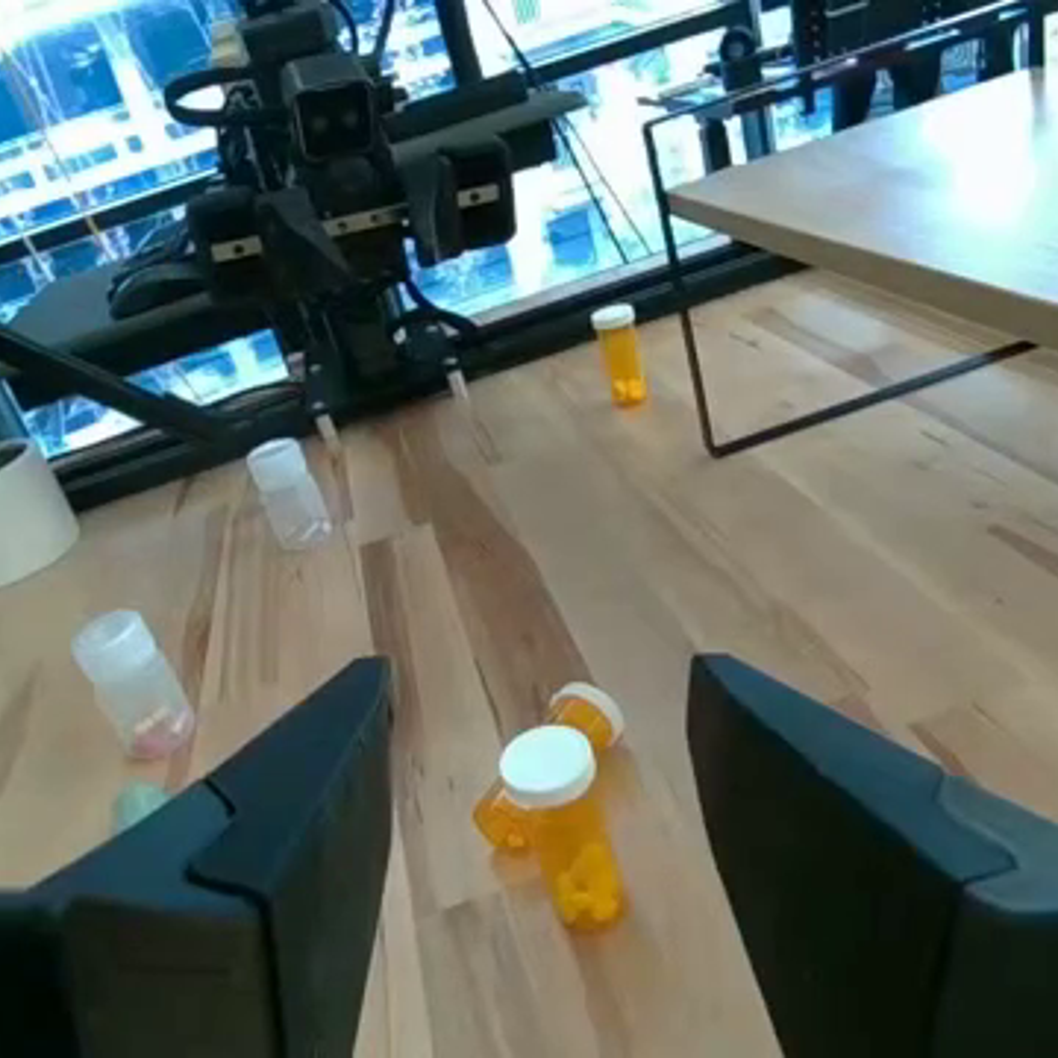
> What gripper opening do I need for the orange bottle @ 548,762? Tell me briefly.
About 2.2cm across.
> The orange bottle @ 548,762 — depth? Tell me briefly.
Close to 26.7cm.
